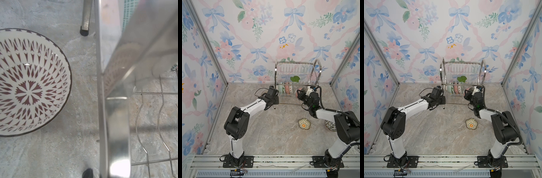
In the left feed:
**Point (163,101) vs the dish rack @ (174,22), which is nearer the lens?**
the dish rack @ (174,22)

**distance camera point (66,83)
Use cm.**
about 16.7 centimeters

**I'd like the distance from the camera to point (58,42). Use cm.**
about 24.0 centimeters

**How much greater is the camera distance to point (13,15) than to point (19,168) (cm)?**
about 7.0 centimeters

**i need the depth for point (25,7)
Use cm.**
about 25.2 centimeters

